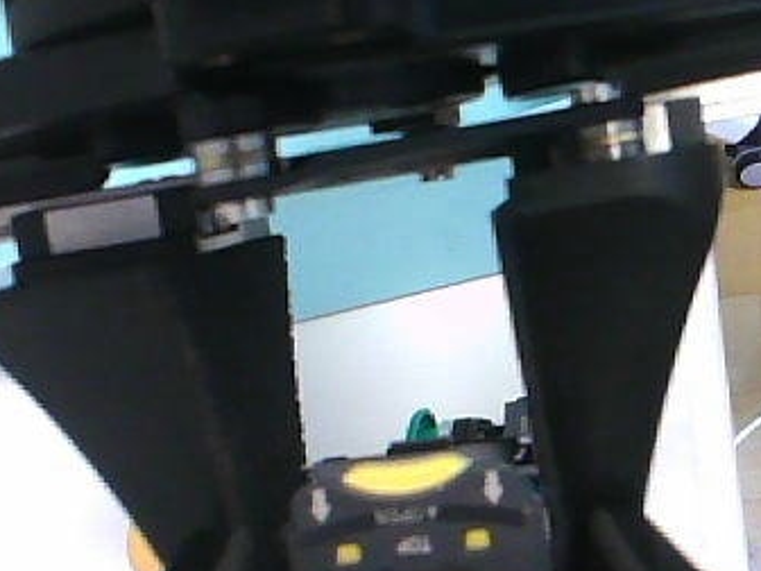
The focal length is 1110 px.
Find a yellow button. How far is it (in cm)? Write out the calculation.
Location: (415, 476)
Endpoints: (345, 483), (464, 470)
Apparent size = √((464 − 345)² + (483 − 470)²) = 120 px
Actual size ≈ 1.3 cm
Distance from the camera = focal length × actual size / apparent size = 1110 × 1.3 / 120 = 12.0 cm
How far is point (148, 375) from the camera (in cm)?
12.1
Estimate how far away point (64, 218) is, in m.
0.118
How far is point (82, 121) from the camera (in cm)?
10.7
